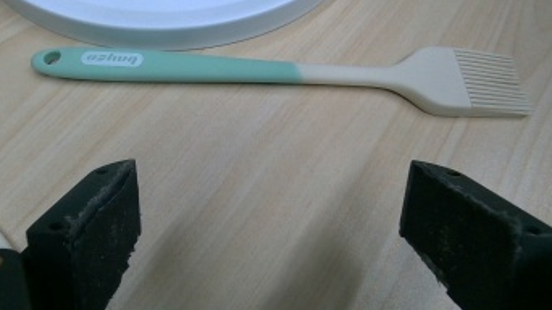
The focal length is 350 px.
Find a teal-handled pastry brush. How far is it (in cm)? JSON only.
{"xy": [278, 75], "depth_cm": 14.3}
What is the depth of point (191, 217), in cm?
12.2
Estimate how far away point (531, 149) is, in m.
0.14
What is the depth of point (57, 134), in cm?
13.4
